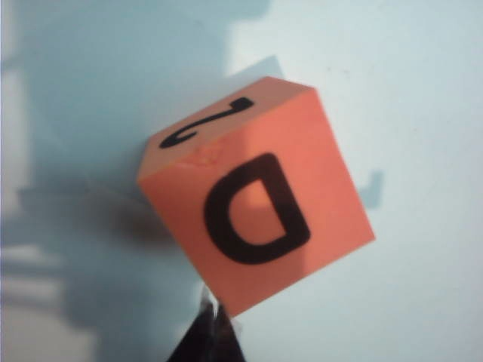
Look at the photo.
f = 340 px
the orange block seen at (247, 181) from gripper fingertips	0.038 m
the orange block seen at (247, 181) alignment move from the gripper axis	right: 0.009 m and up: 0.034 m
